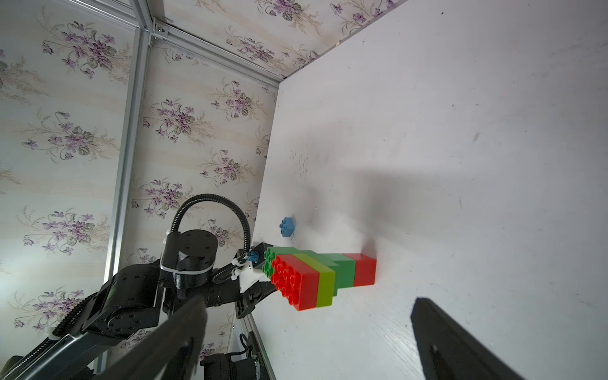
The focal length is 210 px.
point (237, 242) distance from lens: 81.9 cm
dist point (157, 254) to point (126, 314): 50.2 cm
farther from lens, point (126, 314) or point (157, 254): point (157, 254)
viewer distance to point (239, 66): 69.8 cm
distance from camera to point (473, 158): 21.0 cm
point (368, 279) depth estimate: 28.2 cm
